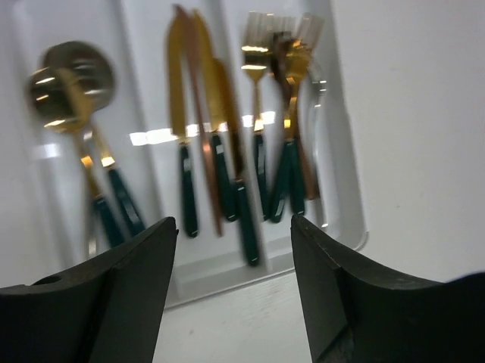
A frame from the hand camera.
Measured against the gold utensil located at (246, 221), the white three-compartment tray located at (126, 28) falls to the left in the image.
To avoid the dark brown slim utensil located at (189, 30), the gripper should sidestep right.
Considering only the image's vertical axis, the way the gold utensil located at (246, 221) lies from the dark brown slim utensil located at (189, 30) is down.
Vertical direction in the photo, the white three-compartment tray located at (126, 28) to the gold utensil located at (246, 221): down.
